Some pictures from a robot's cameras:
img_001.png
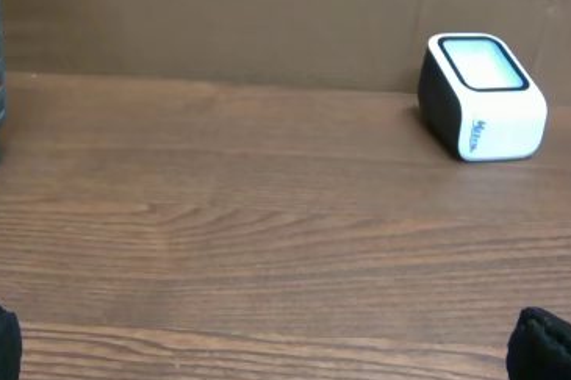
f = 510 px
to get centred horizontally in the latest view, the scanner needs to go left.
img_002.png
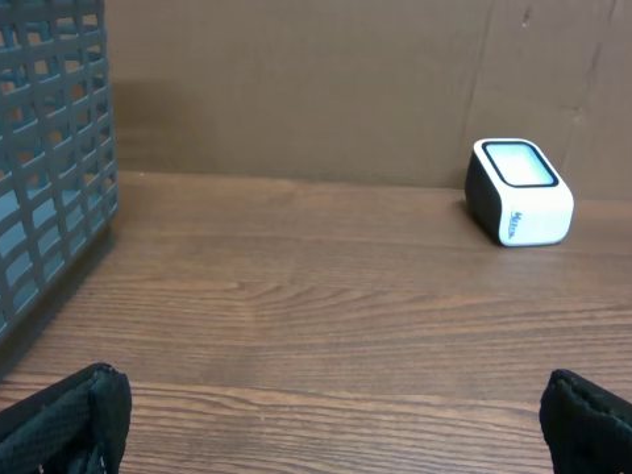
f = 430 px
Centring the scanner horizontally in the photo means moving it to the left.
